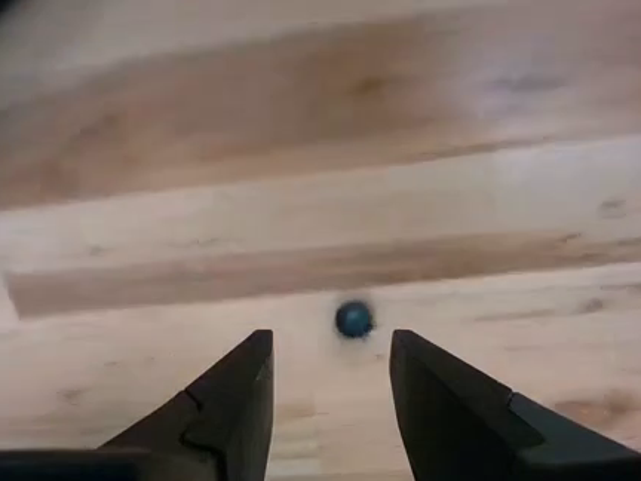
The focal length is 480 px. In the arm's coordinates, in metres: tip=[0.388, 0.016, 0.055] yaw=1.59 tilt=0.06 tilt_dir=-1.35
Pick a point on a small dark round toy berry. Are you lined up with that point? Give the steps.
Small dark round toy berry: pixel (355, 312)
Spot straight below the gripper: (336, 257)
Offset right in the picture ≈ 0.007 m
Offset up in the picture ≈ -0.018 m
Picture right, in the arm's axes = (cos(yaw), sin(yaw)) = (cos(1.59), sin(1.59)) = (-0.019, 1.000)
Picture up, in the arm's axes = (-sin(yaw), cos(yaw)) = (-1.000, -0.019)
Move = offset right · picture right + offset up · picture up = 0.007 · (-0.019, 1.000) + (-0.018) · (-1.000, -0.019) = (0.018, 0.007) m
New position = tip + move = (0.388, 0.016) + (0.018, 0.007) = (0.406, 0.023) m
Length of the move = √(0.018² + 0.007²) = 0.019 m
Lined up (within 0.02 m)? 0.019 < 0.02, so yes
